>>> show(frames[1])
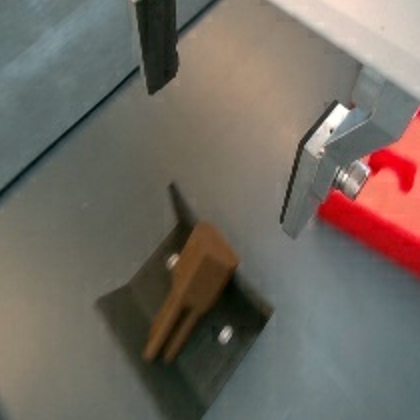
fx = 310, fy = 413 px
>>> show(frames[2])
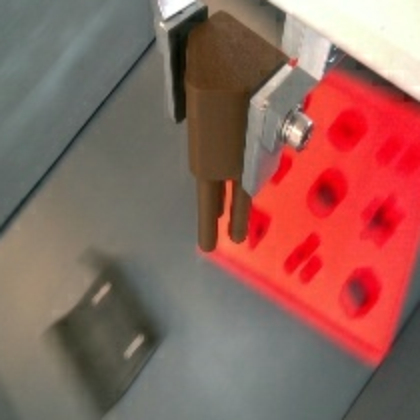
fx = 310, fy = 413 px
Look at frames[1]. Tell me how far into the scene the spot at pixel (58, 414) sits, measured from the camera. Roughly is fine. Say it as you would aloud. Two hundred ninety-two millimetres
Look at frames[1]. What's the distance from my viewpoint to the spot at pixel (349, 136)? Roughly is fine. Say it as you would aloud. One hundred millimetres
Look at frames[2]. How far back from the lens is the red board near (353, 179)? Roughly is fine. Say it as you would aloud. Three hundred eighty-four millimetres
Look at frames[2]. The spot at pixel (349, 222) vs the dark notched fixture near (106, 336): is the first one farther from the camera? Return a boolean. False
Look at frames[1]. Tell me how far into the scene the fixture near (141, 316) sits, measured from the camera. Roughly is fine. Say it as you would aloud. Three hundred four millimetres
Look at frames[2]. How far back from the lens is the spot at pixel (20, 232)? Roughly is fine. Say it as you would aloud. Five hundred three millimetres
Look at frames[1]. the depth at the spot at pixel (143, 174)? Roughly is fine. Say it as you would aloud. Three hundred sixty-five millimetres
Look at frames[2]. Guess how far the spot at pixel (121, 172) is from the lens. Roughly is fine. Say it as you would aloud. Four hundred ninety-three millimetres
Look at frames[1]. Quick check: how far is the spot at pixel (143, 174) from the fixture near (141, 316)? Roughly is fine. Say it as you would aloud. One hundred twenty-five millimetres
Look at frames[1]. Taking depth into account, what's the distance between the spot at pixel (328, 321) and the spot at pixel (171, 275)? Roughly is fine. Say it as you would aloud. One hundred sixty millimetres
